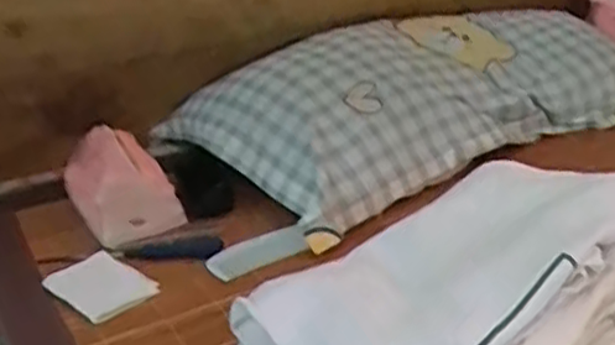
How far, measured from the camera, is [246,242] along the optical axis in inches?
30.88

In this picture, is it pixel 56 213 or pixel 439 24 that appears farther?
pixel 439 24

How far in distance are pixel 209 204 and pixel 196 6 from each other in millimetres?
250

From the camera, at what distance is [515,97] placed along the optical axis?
1000 millimetres

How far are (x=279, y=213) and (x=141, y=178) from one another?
0.488 ft

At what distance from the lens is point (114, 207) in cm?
76.5

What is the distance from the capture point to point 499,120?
0.978 m

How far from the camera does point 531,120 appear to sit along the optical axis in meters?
1.000

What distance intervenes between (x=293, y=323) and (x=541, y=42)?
0.789 meters

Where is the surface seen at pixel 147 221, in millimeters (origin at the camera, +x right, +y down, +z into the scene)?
(-161, 50, 771)

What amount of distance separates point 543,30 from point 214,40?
1.602 ft

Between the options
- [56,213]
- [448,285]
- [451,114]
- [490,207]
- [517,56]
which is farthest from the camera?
[517,56]

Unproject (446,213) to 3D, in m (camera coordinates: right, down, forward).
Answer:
(0.095, 0.028, 0.518)

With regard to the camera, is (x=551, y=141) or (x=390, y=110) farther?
(x=551, y=141)

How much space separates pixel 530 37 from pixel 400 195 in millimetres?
407

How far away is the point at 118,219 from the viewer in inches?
30.31

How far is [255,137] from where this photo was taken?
0.856 meters

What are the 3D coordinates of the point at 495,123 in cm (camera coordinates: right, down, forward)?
(24.2, -6.4, 97.2)

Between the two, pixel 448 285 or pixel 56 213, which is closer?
pixel 448 285

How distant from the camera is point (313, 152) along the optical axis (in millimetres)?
848

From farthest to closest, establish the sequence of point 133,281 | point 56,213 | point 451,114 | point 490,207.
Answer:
point 451,114
point 56,213
point 133,281
point 490,207

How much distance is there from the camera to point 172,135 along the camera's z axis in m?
1.006

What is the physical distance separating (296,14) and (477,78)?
0.874 ft
